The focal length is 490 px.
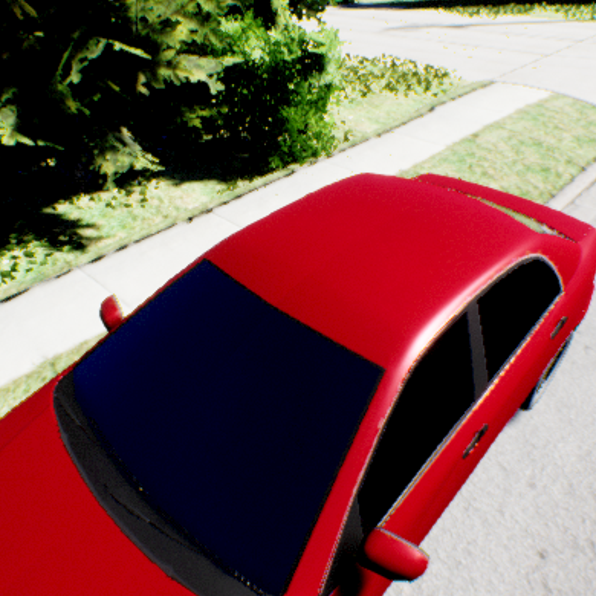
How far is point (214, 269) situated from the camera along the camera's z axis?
2691 millimetres

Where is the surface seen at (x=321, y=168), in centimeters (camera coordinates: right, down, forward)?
(35, -195, 730)

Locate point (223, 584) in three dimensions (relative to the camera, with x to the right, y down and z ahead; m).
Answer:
(-0.28, 1.06, 1.84)

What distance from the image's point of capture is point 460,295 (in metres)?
2.42

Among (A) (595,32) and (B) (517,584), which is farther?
(A) (595,32)

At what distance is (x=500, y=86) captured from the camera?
10.8 m

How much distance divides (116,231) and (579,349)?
5.20m

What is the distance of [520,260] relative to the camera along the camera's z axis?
2.75m

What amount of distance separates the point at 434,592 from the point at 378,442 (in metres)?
1.43

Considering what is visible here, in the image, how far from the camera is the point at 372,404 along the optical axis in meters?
2.06

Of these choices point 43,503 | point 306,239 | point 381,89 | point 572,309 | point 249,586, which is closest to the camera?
point 249,586

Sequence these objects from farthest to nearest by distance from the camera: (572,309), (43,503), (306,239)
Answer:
(572,309)
(306,239)
(43,503)

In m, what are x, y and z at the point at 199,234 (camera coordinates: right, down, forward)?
(-1.19, -0.77, 5.80)

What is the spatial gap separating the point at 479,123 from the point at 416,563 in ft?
28.4

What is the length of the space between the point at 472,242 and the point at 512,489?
5.74 feet

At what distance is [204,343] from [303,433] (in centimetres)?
69

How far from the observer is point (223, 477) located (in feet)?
6.69

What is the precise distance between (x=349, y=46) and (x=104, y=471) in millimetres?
15537

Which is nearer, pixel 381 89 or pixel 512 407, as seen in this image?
pixel 512 407

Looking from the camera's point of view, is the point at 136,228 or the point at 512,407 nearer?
the point at 512,407

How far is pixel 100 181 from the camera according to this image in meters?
6.87

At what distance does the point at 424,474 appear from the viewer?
2.26 m

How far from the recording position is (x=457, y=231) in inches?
111
